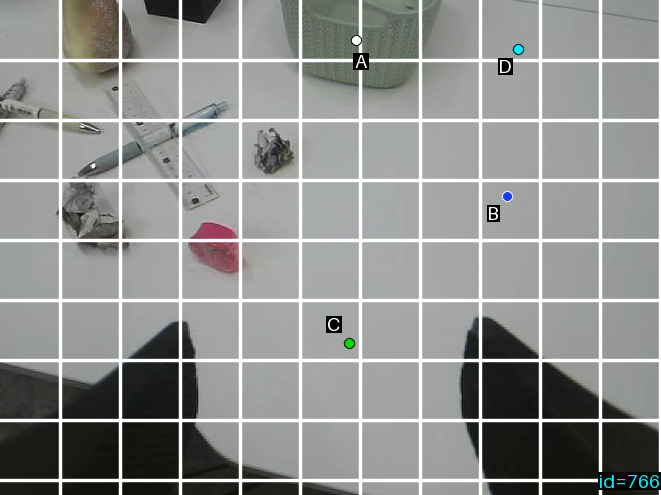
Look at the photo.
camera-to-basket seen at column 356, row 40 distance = 47.4cm
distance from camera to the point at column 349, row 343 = 35.8cm
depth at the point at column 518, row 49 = 57.8cm
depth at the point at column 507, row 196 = 44.5cm
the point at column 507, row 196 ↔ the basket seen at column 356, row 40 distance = 19.9cm
